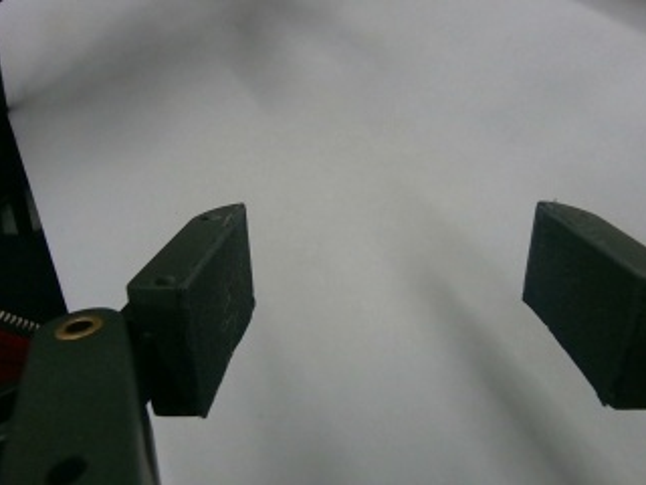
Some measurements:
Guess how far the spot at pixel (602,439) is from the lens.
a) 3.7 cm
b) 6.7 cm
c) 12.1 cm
c)
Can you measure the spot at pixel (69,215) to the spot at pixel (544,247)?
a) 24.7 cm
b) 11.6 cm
a)
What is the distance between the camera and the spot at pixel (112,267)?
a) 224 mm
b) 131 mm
a)
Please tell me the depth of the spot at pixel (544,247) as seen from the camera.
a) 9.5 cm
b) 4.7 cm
a)
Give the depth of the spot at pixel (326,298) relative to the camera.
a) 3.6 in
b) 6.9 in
b)
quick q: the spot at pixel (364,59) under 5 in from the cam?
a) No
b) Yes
a)
